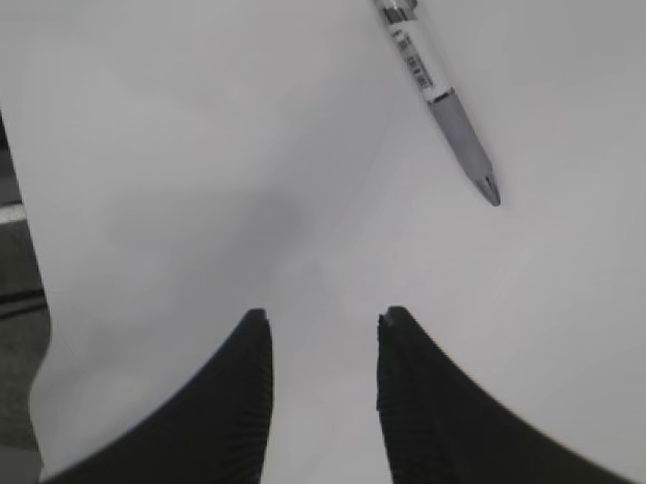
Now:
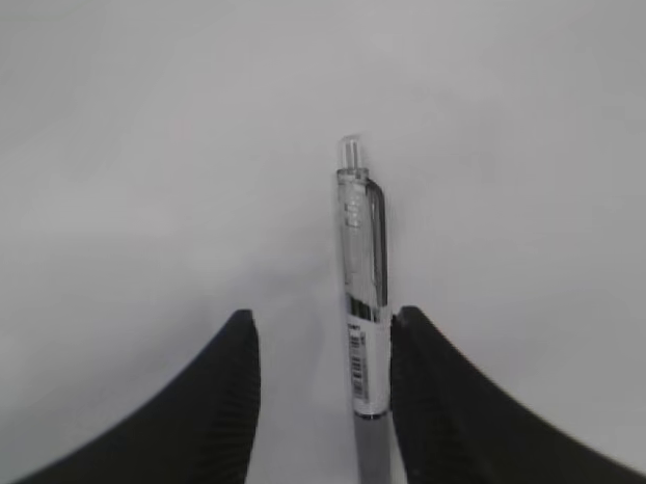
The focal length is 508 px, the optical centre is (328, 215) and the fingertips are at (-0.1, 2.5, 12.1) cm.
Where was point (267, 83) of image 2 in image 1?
out of view
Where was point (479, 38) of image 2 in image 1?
out of view
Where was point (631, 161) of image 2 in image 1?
out of view
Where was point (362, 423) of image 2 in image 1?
[436, 106]
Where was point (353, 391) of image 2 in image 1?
[418, 85]
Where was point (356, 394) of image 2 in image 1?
[422, 85]
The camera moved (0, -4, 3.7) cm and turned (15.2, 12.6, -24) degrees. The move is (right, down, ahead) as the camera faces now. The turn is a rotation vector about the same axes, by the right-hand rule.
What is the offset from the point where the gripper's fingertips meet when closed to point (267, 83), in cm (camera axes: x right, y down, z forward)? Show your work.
Match in image 1: out of view, so can't triangulate
Depth by eye: about 18.2 cm
Right of the camera = (x - centre x) * depth / focal length = (267 - 328) * 18.2 / 508 = -2.2 cm
Down from the camera = (y - centre y) * depth / focal length = (83 - 215) * 18.2 / 508 = -4.7 cm
Offset = (right, down, depth) - fingertips = (-2.2, -4.7, 18.2) - (-0.1, 2.5, 12.1) = (-2.1, -7.2, 6.1) cm
Between the fingers? no
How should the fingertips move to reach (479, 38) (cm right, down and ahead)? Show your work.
Match in image 1: out of view, so can't triangulate
Depth by eye: about 18.4 cm
Right of the camera = (x - centre x) * depth / focal length = (479 - 328) * 18.4 / 508 = 5.5 cm
Down from the camera = (y - centre y) * depth / focal length = (38 - 215) * 18.4 / 508 = -6.4 cm
Offset = (right, down, depth) - fingertips = (5.5, -6.4, 18.4) - (-0.1, 2.5, 12.1) = (5.6, -8.9, 6.3) cm
Between the fingers? no
